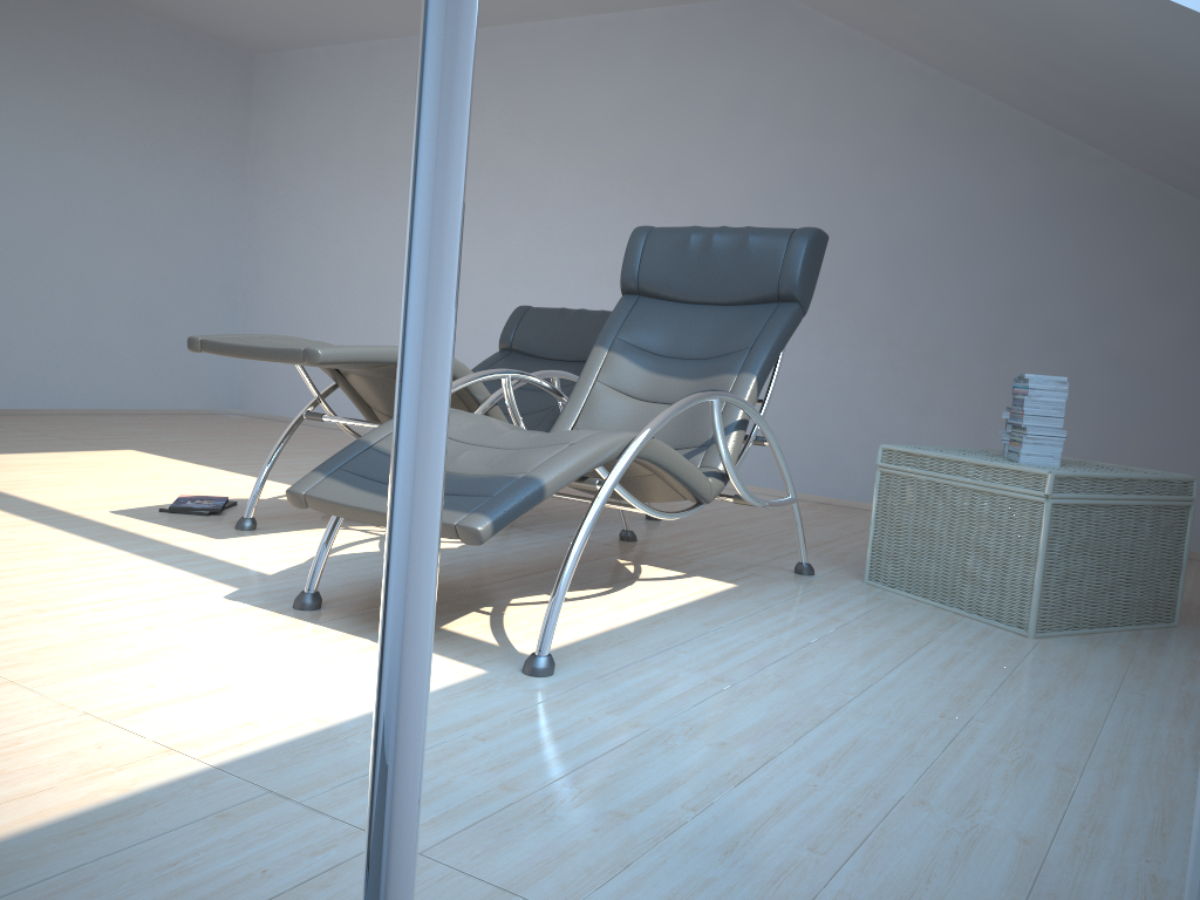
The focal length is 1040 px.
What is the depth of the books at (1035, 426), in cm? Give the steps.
Endpoints: (1036, 374), (1037, 466)
Real span ≈ 30.5 cm
Span in the image = √((1037 - 1036)² + (466 - 374)²) = 92 px
Depth = focal length × real span / span in the image = 1040 × 30.5 / 92 = 344.8 cm
